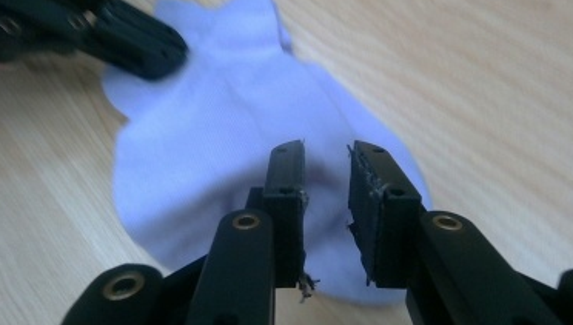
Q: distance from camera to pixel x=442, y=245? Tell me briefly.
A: Maybe 6.2 cm.
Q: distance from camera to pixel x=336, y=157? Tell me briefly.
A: Maybe 12.5 cm.
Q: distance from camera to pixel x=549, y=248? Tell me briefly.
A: Maybe 14.0 cm.
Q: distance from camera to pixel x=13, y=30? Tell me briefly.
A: Maybe 12.0 cm.
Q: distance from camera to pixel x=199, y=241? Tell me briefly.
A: Maybe 12.5 cm.
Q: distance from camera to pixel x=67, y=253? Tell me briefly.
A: Maybe 14.7 cm.
